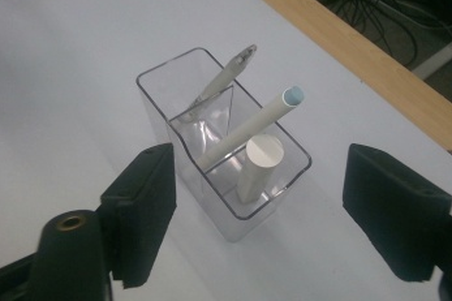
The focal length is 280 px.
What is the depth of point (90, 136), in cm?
29.3
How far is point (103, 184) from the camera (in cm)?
26.9
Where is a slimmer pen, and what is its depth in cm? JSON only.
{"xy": [237, 63], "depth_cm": 19.6}
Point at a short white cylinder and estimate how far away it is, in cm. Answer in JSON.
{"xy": [265, 150], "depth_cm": 20.0}
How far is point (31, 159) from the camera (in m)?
0.274
